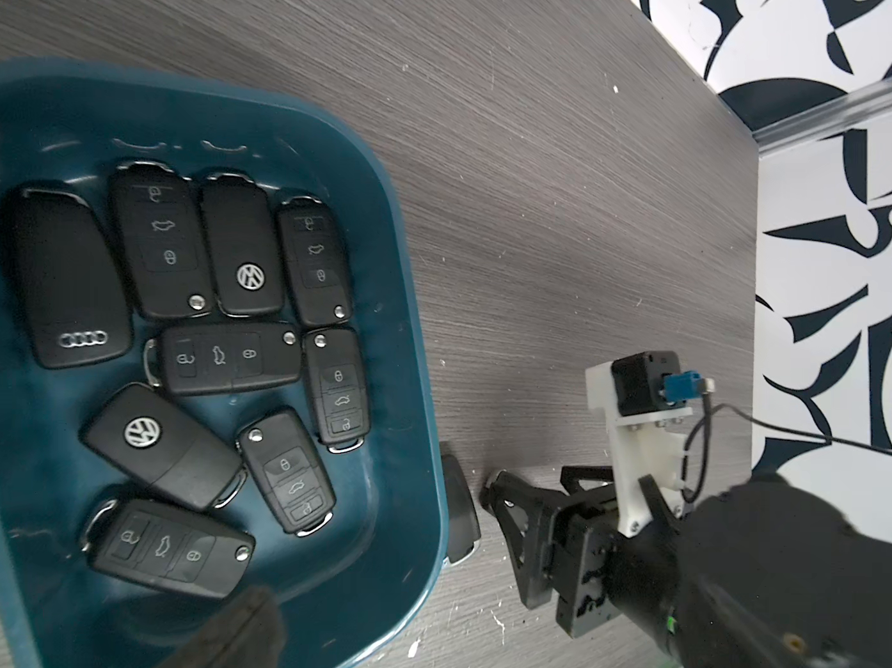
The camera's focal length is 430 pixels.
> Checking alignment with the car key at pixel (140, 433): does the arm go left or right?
My answer: left.
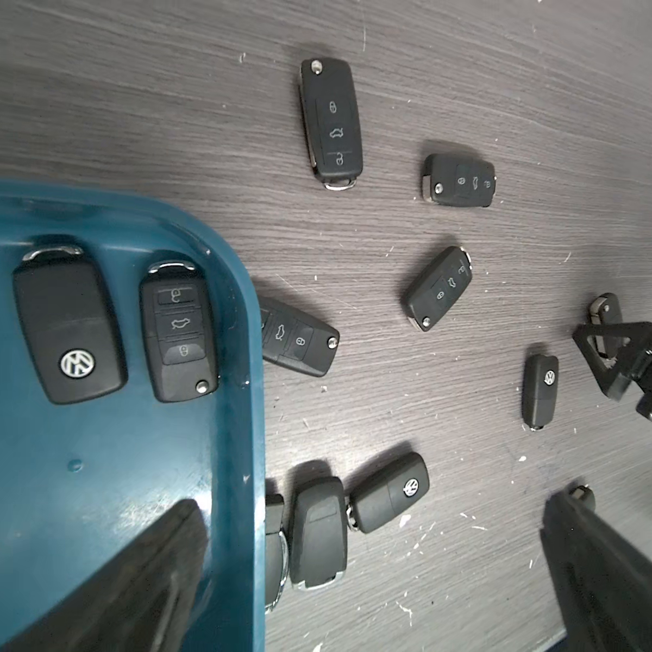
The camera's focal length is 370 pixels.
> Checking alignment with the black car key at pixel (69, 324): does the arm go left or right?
My answer: left.
